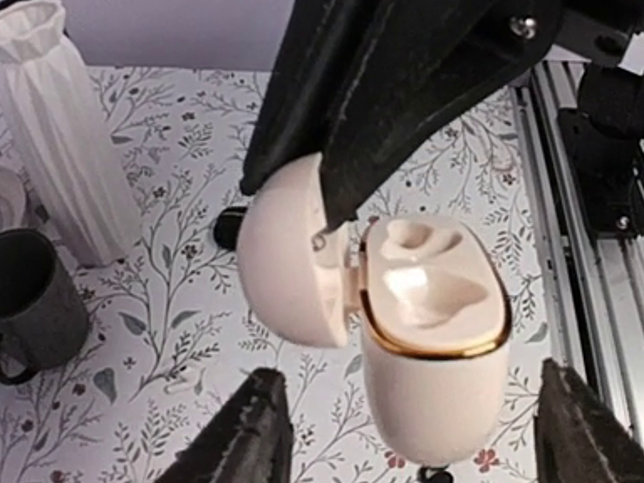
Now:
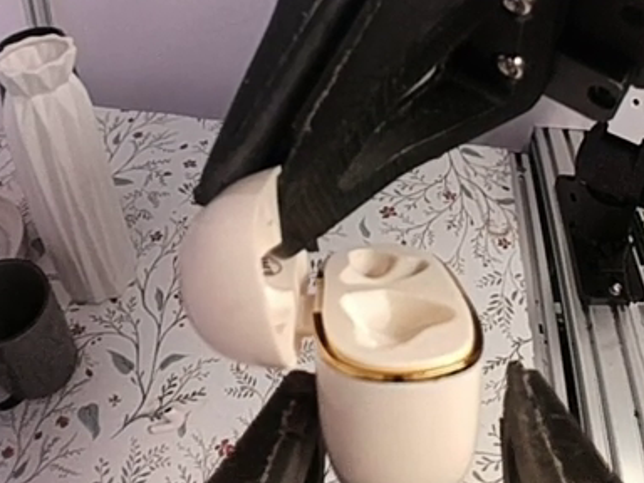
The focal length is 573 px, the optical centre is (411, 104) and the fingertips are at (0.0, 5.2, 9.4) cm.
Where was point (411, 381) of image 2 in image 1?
[453, 360]
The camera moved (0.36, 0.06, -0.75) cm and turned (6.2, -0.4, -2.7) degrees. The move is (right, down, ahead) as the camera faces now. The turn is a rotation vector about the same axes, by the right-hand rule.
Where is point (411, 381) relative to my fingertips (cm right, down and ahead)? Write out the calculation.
In image 1: (453, 360)
Lens distortion: too large to triangulate
Estimated depth ≈ 6.0 cm
Right of the camera ≈ 0.0 cm
Down from the camera ≈ 3.1 cm
From the fingertips = (right, down, depth) - fingertips = (0.0, 3.1, 6.0) - (0.0, 5.2, 9.4) = (0.0, -2.1, -3.4) cm
Would the fingertips close on that exact spot? no
